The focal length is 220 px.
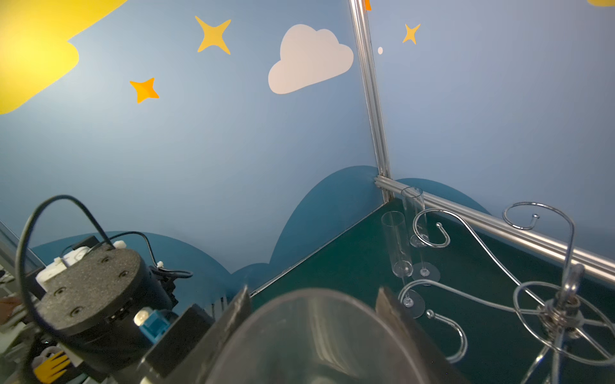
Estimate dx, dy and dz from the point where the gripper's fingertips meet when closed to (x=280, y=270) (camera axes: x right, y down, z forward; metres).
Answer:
(-0.105, 0.278, 0.710)

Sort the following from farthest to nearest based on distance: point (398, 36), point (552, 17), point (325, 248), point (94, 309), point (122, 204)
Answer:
point (325, 248) > point (398, 36) > point (122, 204) > point (552, 17) > point (94, 309)

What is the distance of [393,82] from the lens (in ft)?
2.311

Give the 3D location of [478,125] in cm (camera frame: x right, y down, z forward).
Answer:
(41.7, -11.5, 53.5)

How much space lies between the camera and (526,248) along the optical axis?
548 millimetres

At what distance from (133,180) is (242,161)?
270 mm

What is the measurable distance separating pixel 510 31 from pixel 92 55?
0.854 meters

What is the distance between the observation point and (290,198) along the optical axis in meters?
0.757

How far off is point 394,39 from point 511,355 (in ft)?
2.408

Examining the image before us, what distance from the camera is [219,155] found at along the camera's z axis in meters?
0.623

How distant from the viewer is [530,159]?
1.549ft

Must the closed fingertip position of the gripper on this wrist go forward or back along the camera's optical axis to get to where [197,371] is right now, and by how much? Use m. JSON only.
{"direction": "back", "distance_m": 0.037}

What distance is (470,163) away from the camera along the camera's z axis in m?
0.593

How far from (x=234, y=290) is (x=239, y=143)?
471 millimetres

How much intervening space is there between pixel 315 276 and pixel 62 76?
0.764 m

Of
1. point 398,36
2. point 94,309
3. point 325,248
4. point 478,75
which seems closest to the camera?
point 94,309

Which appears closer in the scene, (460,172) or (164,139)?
(164,139)

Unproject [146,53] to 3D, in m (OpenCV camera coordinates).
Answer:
(-0.379, -0.264, 0.502)

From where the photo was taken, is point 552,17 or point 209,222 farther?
point 209,222

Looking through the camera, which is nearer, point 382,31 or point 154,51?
point 154,51

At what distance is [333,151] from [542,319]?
2.141ft

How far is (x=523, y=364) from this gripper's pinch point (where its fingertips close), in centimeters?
54.1

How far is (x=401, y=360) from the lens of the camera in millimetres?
74

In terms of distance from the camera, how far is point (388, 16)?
623 mm

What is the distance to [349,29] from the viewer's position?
0.709 m

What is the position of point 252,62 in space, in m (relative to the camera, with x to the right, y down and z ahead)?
(-0.158, -0.295, 0.606)

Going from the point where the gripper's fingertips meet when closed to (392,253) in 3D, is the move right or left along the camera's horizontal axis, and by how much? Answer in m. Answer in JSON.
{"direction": "right", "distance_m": 0.181}
